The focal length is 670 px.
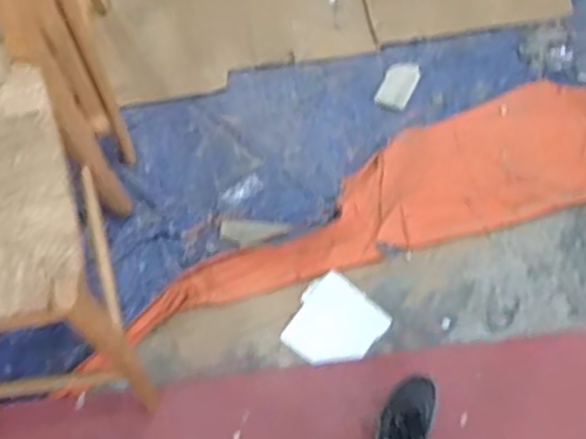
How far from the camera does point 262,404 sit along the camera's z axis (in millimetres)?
1355

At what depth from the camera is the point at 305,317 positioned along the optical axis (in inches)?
56.50

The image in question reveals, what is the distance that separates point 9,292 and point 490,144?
1.123 metres

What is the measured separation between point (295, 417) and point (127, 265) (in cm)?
49.3

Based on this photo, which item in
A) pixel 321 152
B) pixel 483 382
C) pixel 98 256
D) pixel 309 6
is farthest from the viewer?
pixel 309 6

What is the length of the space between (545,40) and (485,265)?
0.630 m

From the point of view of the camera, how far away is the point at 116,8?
1795mm

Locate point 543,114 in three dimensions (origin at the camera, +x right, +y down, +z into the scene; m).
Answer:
(0.582, -0.242, 1.606)

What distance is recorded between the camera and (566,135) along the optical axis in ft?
5.178

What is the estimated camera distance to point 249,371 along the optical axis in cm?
138.7

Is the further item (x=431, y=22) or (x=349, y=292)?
(x=431, y=22)

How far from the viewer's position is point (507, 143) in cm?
157.5

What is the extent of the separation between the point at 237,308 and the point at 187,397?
214mm

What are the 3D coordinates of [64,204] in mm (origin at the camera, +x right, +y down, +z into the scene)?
(-303, -20, 885)

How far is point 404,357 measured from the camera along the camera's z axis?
137.9 centimetres

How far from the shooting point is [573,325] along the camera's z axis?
1433mm

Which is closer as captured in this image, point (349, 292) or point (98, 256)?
point (98, 256)

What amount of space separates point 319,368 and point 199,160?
566 millimetres

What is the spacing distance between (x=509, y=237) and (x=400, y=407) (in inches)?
18.81

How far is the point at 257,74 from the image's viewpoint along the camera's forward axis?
167.1 centimetres

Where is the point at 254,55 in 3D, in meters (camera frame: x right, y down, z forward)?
(-0.097, -0.403, 1.690)

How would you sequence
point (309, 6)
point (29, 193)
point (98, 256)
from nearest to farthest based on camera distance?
point (29, 193)
point (98, 256)
point (309, 6)

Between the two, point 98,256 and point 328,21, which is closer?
point 98,256
